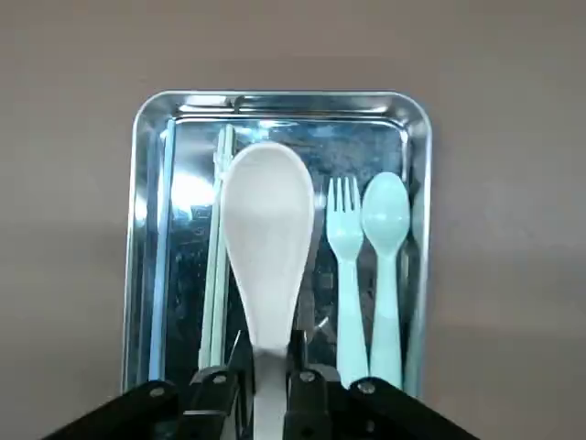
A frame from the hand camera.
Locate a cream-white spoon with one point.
(267,229)

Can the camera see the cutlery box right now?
yes

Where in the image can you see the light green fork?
(346,266)

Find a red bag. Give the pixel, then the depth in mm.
not found

